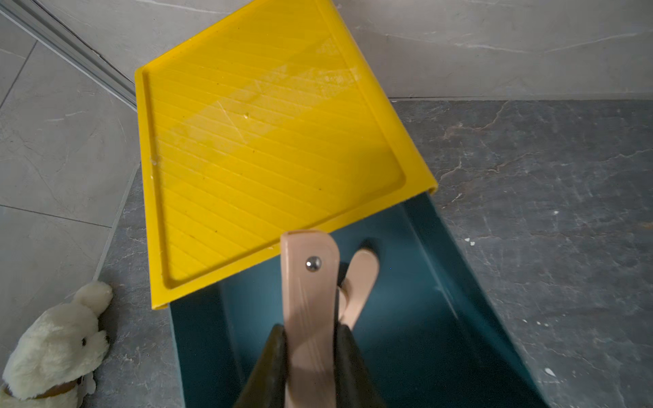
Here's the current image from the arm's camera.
distance from fingertips to the pink knife at (x=307, y=282) = 29mm.
fingertip distance (the open drawer at (x=441, y=300)) = 118mm.
